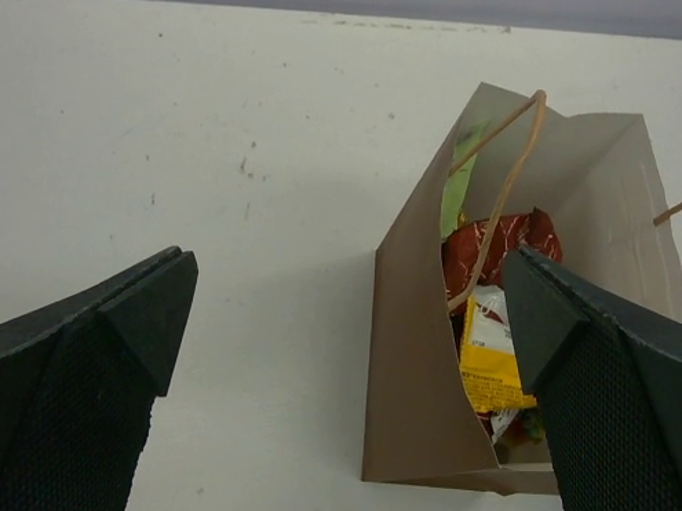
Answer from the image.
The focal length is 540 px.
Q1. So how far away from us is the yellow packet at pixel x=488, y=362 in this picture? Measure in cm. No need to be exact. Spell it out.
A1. Thirty-one centimetres.

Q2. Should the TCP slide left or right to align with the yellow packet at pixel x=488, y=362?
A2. Right.

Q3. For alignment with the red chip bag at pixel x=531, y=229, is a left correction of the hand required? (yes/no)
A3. No.

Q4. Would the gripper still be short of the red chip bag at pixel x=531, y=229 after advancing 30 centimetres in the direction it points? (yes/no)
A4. No.

